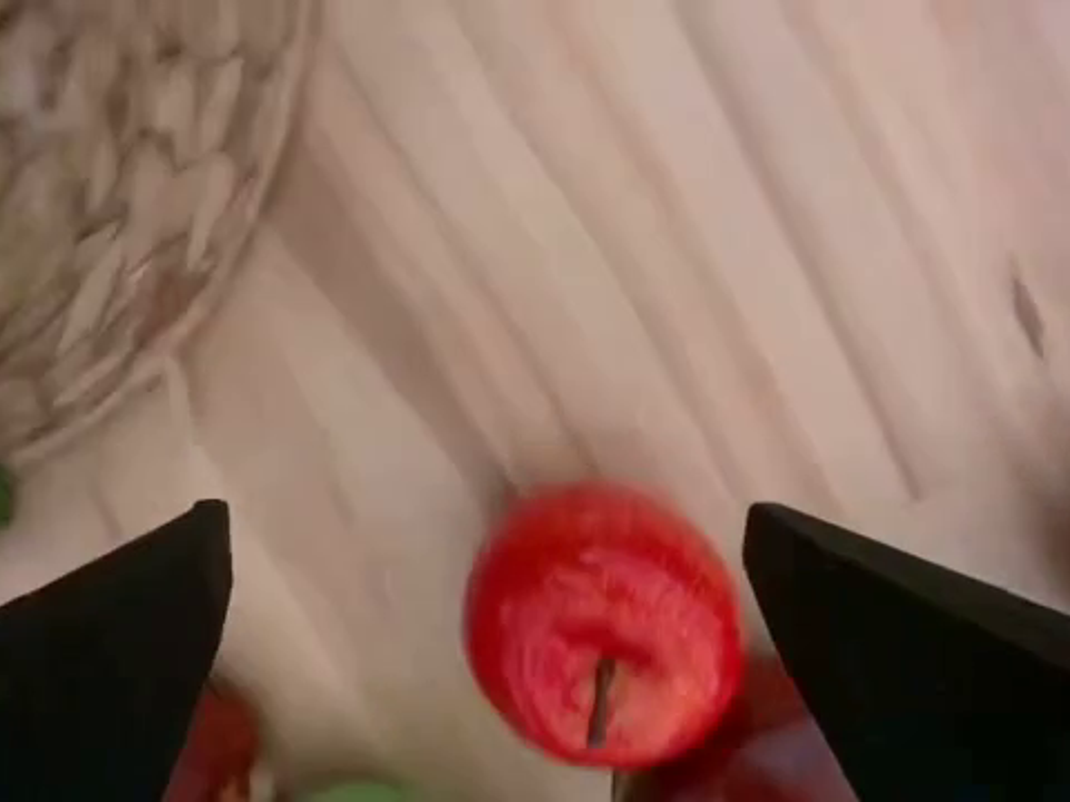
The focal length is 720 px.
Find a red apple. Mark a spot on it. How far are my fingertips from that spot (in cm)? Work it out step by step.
Where the fingertips would meet: pixel (500, 527), depth ≈ 10.9 cm
Red apple: pixel (602, 624), depth ≈ 18.8 cm
Forward = object depth - fingertip depth = 18.8 - 10.9 = 7.9 cm
Right of the fingertips ≈ 3.5 cm
Down from the fingertips ≈ 3.9 cm
Total distance = sqrt(forward^2 + right^2 + down^2) = sqrt(7.9^2 + 3.5^2 + 3.9^2) = 9.5 cm
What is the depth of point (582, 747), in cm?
19.4
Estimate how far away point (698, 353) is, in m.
0.233
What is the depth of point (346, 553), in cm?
26.3
